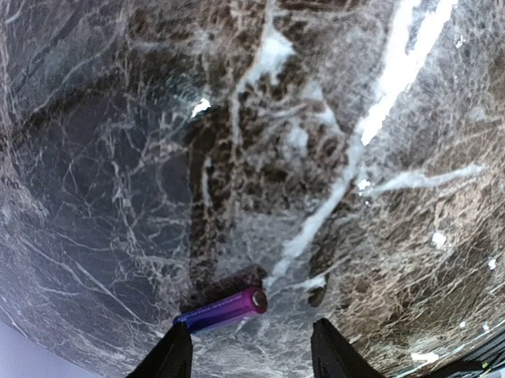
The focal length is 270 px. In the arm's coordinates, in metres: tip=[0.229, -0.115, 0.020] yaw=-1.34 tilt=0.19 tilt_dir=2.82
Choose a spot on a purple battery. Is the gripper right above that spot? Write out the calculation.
Purple battery: pixel (248, 303)
Going straight down, the gripper lands at: (254, 313)
Error right in the image ≈ -0.001 m
Error up in the image ≈ 0.021 m
Image right, in the arm's axes = (cos(yaw), sin(yaw)) = (cos(-1.34), sin(-1.34)) = (0.229, -0.973)
Image up, in the arm's axes = (-sin(yaw), cos(yaw)) = (0.973, 0.229)
Move = error right · image right + error up · image up = -0.001 · (0.229, -0.973) + 0.021 · (0.973, 0.229) = (0.020, 0.006) m
New position = tip + move = (0.229, -0.115) + (0.020, 0.006) = (0.249, -0.109) m
Distance to move = √(0.020² + 0.006²) = 0.021 m
Lined up (within 0.02 m)? 0.021 ≥ 0.02, so no
